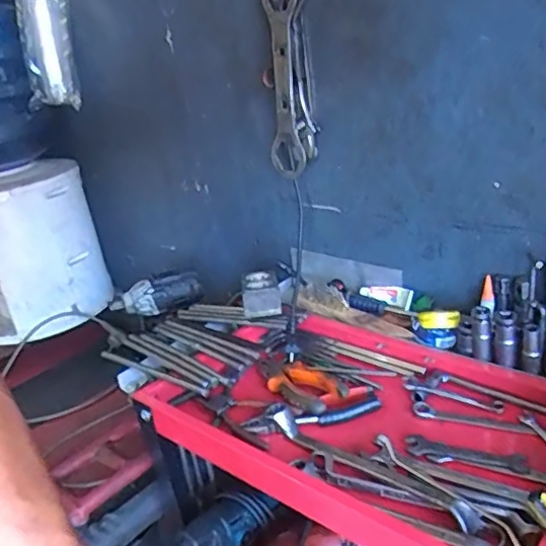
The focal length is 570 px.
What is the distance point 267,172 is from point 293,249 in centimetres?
13.0

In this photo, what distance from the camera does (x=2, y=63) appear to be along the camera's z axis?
1.105 meters

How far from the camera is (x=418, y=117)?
0.678 meters

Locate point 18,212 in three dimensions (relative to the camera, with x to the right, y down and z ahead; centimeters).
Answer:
(-46.7, -11.6, 112.9)

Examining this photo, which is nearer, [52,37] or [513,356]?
[513,356]

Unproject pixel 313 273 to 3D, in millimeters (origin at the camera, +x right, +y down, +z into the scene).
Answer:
(68, 0, 926)

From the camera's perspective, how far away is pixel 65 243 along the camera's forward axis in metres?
1.202

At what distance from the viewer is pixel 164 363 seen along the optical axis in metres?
0.761

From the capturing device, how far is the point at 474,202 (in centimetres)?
67.1

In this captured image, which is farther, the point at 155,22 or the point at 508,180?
the point at 155,22

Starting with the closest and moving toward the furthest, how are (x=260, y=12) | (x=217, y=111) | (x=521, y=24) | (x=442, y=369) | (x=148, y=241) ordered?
(x=521, y=24) → (x=442, y=369) → (x=260, y=12) → (x=217, y=111) → (x=148, y=241)

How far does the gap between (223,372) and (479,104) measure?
43.9 centimetres

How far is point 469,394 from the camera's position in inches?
25.32

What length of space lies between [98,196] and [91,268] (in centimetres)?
15.6

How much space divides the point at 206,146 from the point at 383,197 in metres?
0.364

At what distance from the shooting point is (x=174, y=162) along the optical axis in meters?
1.070

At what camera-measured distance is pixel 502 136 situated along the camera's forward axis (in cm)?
61.2

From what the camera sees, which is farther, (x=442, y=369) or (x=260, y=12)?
(x=260, y=12)

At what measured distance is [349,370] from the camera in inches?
28.62

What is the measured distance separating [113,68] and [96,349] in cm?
57.1

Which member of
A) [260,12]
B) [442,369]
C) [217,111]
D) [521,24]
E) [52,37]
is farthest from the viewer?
[52,37]

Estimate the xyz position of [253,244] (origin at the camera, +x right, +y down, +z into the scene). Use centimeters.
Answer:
(-3.1, -5.1, 100.8)

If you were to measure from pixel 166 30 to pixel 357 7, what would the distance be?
0.393 metres
